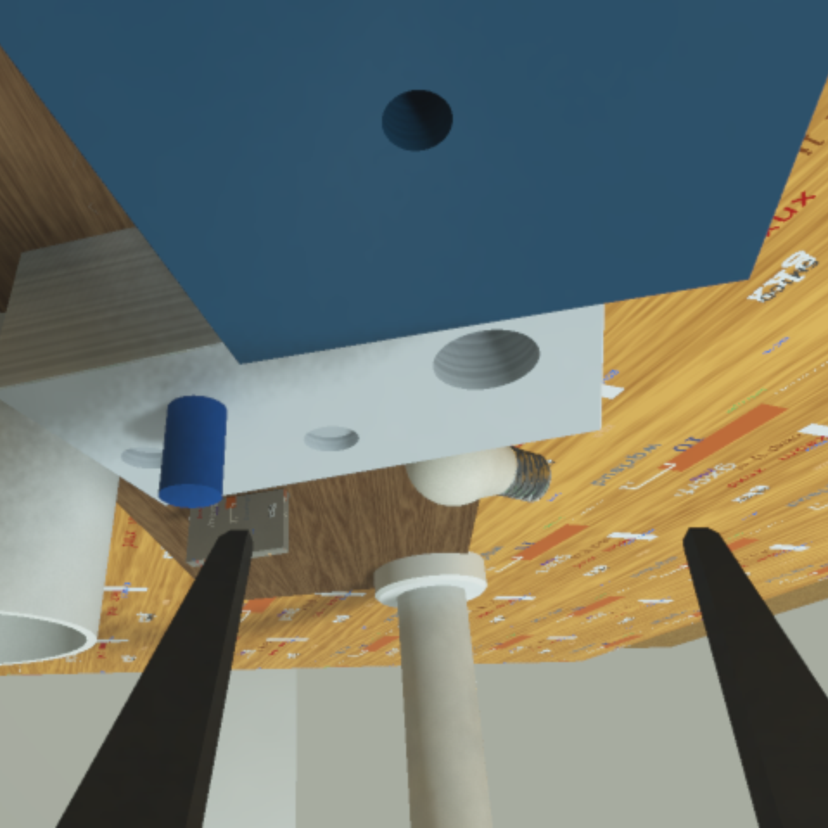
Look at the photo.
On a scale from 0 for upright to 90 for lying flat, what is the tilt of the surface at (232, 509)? 0 deg
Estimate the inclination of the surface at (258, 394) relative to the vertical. 90 deg
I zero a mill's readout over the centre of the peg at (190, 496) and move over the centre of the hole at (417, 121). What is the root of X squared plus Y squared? 12.8 centimeters
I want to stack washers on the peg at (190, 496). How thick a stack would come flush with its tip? 2.8 centimeters
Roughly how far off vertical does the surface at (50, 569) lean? 0 deg
